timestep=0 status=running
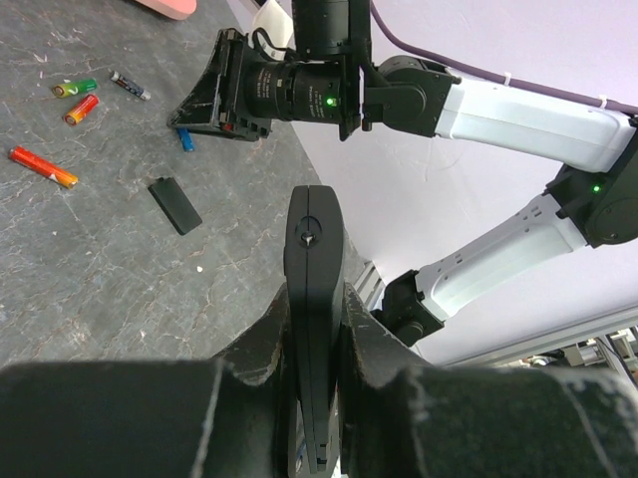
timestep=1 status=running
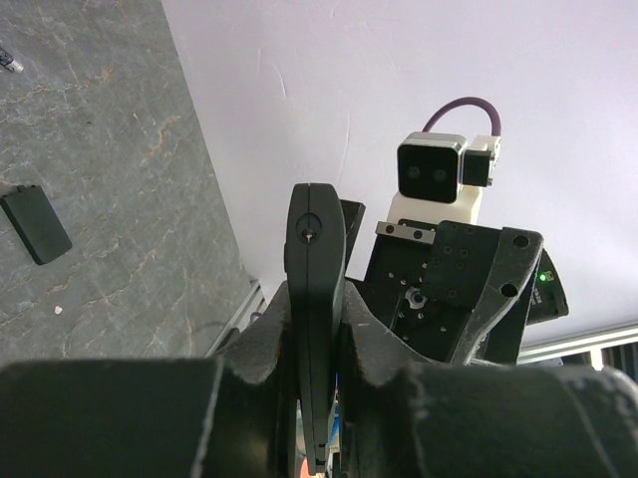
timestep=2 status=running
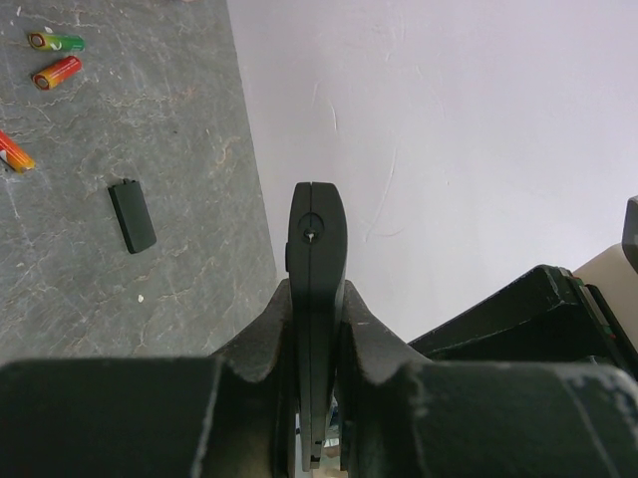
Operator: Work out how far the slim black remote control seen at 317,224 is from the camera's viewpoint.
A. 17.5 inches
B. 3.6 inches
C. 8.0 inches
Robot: B
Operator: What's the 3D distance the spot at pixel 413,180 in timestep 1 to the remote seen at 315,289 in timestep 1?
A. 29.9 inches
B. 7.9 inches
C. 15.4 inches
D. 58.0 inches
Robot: B
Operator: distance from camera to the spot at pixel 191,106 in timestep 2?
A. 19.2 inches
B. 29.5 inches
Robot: A
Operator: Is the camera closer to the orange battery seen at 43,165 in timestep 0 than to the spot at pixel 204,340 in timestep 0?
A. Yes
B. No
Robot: A
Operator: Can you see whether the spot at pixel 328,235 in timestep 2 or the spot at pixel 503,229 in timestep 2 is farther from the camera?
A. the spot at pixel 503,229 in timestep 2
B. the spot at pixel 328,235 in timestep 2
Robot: A
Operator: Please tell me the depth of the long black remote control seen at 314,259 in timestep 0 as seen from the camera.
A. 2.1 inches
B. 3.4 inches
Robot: B
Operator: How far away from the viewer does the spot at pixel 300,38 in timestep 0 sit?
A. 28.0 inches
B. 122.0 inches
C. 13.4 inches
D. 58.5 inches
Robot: C
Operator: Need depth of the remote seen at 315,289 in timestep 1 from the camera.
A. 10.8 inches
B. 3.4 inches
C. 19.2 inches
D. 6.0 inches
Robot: B
